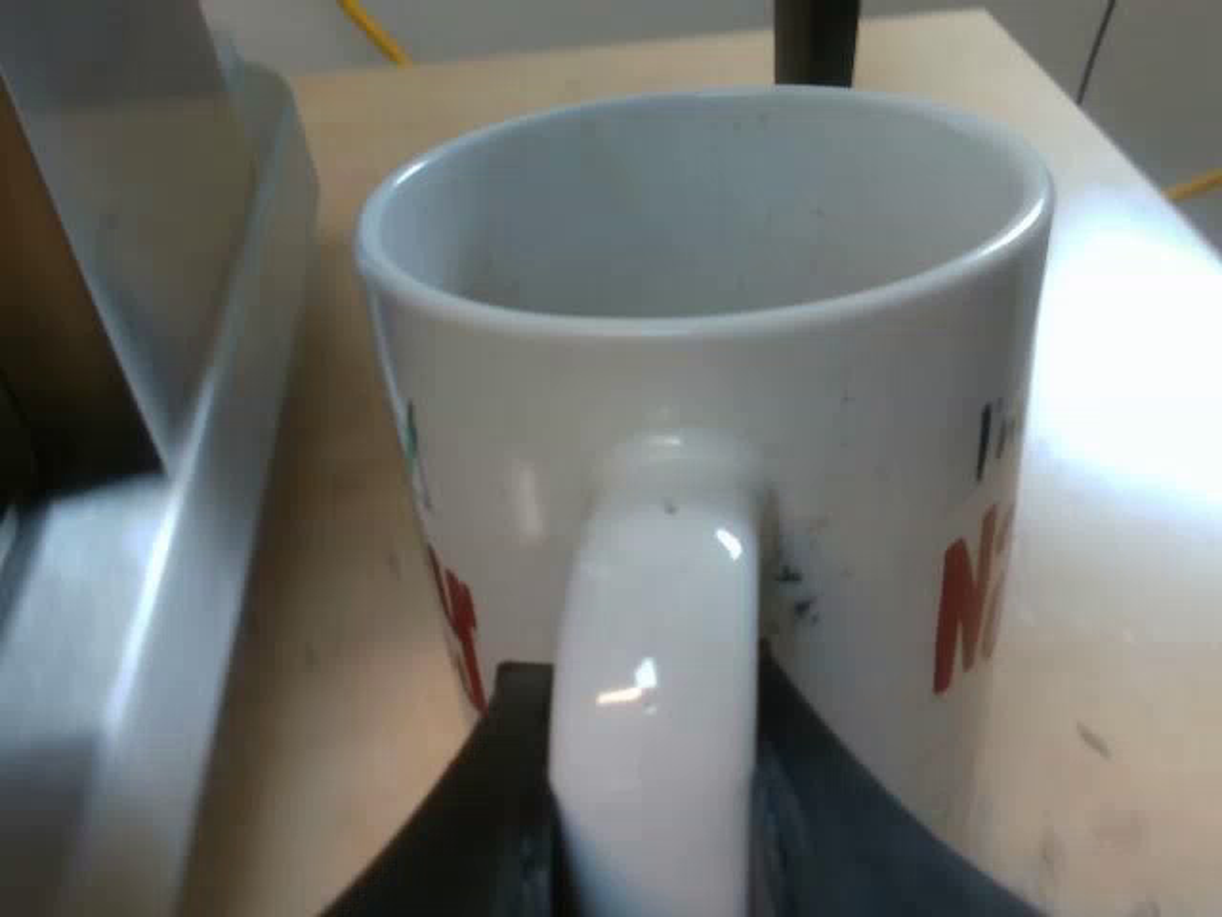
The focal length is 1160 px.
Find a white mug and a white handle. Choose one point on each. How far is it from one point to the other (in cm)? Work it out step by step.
White mug: at (701, 335), depth: about 11.4 cm
White handle: at (652, 763), depth: about 8.7 cm
Offset across the image: about 3.6 cm
Depth offset = 11.4 - 8.7 = 2.7 cm
Distance = sqrt(offset across the image^2 + depth offset^2) = sqrt(3.6^2 + 2.7^2) = 4.5 cm
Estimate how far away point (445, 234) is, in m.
0.161
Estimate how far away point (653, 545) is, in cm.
10.2
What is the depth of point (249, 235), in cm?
27.3
